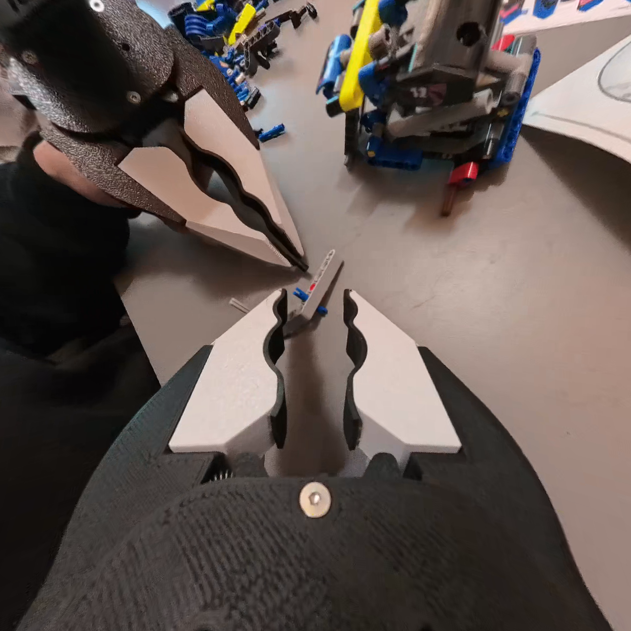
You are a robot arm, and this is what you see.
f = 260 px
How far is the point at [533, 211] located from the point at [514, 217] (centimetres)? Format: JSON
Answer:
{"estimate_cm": 0.8}
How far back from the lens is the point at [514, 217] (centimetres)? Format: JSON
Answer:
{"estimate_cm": 13.4}
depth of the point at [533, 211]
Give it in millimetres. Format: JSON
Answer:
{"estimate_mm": 131}
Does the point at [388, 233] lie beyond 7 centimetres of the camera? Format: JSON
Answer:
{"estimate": true}
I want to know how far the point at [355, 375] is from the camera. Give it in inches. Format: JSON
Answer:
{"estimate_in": 3.2}
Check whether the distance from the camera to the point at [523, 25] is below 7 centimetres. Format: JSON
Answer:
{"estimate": false}
